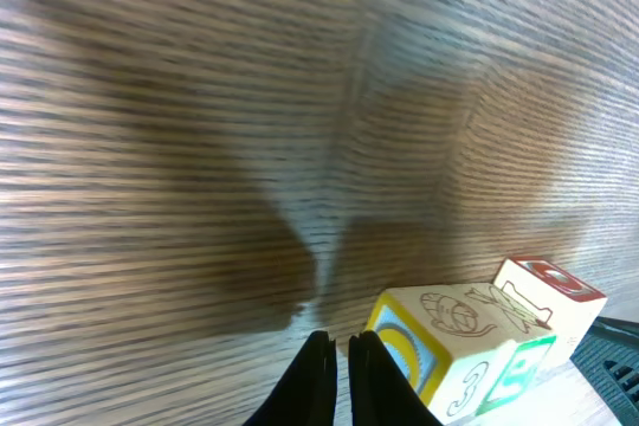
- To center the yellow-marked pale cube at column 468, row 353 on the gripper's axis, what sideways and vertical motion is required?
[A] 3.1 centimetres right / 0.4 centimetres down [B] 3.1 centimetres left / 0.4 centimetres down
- A
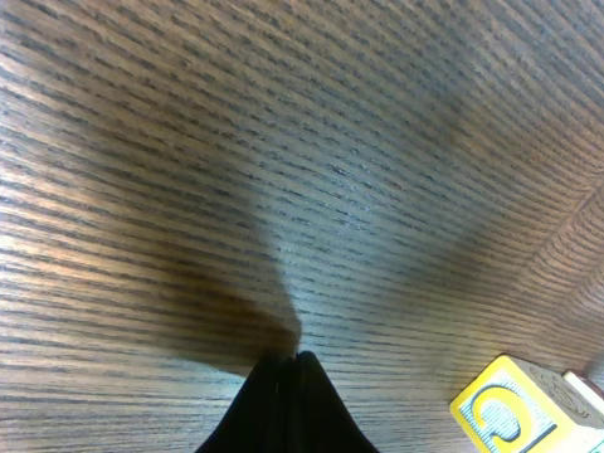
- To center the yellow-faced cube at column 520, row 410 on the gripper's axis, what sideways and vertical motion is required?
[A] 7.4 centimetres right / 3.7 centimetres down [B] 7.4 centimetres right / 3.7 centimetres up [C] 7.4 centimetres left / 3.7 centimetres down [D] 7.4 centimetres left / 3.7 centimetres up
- A
